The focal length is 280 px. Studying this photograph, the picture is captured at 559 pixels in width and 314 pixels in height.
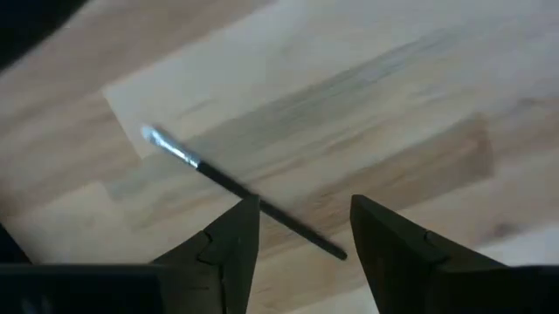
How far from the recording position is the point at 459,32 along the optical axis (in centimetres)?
14.2

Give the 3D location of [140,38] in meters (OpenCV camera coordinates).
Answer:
(-0.074, -0.064, 0.148)

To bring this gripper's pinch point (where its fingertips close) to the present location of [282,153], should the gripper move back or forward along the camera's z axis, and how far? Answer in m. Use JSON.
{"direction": "forward", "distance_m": 0.052}

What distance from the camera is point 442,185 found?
163 millimetres

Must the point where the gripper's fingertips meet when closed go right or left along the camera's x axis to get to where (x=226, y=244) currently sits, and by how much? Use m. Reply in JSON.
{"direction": "left", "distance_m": 0.023}

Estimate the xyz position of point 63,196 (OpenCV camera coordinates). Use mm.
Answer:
(-135, 23, 173)

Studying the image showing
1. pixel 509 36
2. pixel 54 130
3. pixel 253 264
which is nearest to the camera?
pixel 253 264

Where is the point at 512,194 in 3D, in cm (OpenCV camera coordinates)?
(13.4, 2.0, 16.3)

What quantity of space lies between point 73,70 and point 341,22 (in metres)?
0.146

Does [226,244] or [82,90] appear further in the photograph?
[82,90]

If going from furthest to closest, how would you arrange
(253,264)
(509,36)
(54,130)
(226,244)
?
(54,130), (509,36), (253,264), (226,244)

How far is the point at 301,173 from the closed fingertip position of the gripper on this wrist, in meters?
0.056

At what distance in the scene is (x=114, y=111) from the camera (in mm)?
158

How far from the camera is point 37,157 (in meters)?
0.167

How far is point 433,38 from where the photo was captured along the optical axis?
0.143 meters

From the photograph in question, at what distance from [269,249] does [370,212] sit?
0.104 m

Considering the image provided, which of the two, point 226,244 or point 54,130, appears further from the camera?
point 54,130

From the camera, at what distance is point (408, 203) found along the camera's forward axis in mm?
167

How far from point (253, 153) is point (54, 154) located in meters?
0.119

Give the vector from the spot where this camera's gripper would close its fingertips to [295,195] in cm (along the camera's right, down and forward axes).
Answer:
(-0.2, 0.2, 5.8)

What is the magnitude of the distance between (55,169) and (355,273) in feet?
0.643

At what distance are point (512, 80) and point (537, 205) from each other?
0.250ft

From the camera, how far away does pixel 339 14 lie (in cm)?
14.1

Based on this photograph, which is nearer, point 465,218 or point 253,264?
point 253,264

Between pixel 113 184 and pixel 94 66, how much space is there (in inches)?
2.67

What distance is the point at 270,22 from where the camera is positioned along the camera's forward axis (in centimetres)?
14.4

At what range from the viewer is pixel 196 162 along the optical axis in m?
0.165
